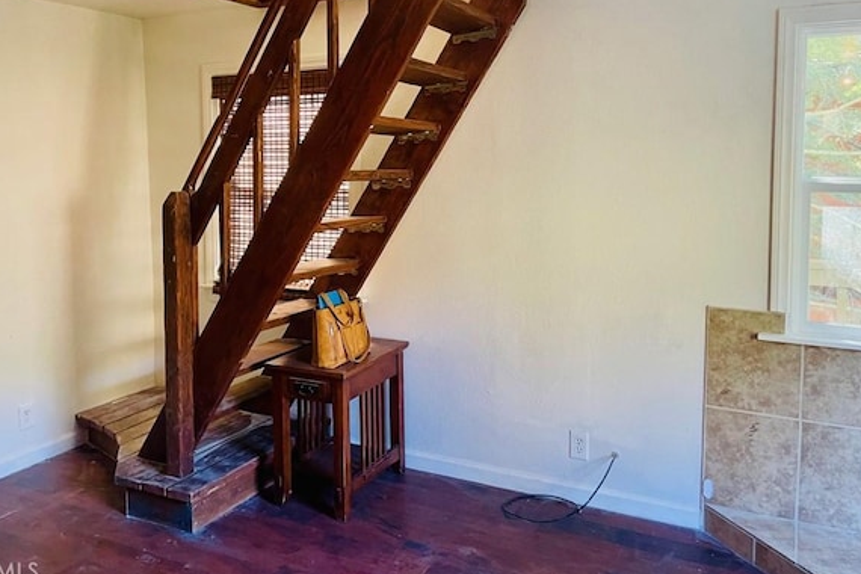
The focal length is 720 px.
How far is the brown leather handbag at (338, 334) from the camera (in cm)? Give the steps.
Opposite edges: (336, 289), (335, 368)
Physical span ≈ 34.0 cm
Span in pixels = √((336 − 335)² + (368 − 289)²) = 79 px
Depth = focal length × physical span / span in pixels = 720 × 34.0 / 79 = 309.9 cm
